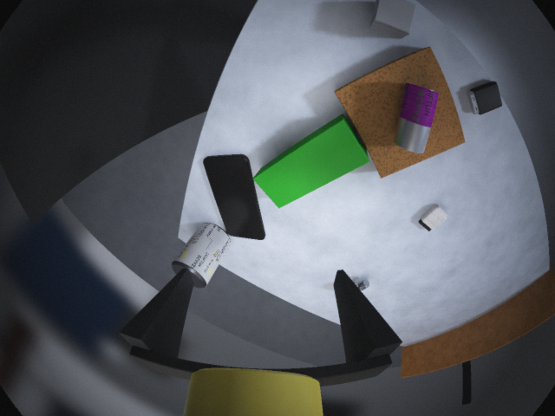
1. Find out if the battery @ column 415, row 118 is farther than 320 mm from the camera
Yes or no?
No
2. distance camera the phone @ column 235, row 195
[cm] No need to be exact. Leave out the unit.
31
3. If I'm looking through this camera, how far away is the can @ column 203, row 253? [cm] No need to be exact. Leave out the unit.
33
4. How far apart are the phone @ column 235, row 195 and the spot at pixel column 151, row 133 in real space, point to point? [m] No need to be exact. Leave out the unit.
0.58
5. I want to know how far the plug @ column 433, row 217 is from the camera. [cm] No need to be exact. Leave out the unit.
23
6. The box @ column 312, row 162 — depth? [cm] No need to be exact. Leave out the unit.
22
